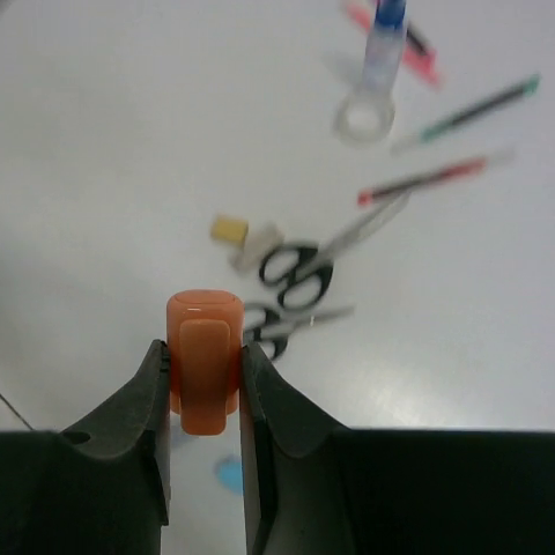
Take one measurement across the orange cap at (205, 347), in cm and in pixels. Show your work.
Actual size ≈ 4.6 cm
Edges: (205, 290), (205, 435)
Size in the image = 435 − 290 = 145 px
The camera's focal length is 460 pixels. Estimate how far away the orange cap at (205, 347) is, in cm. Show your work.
Depth = focal length × actual size / size in the image = 460 × 4.6 / 145 = 14.6 cm
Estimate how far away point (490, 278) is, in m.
0.39
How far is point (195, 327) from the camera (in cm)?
13.3
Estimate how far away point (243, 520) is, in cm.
38.5
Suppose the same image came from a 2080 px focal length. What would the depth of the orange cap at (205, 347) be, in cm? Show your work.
Depth = focal length × actual size / size in the image = 2080 × 4.6 / 145 = 66.0 cm
